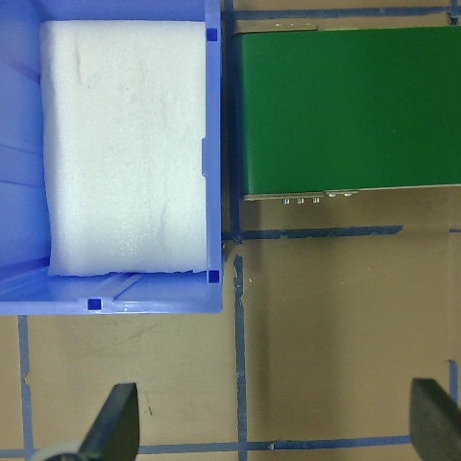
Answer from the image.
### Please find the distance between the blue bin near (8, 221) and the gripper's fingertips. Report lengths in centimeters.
The fingertips are 32.3 cm from the blue bin near (8, 221).

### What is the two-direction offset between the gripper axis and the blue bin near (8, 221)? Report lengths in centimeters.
To center the blue bin near (8, 221) on the tool axis, the gripper moves 21.6 cm left and 4.0 cm up.

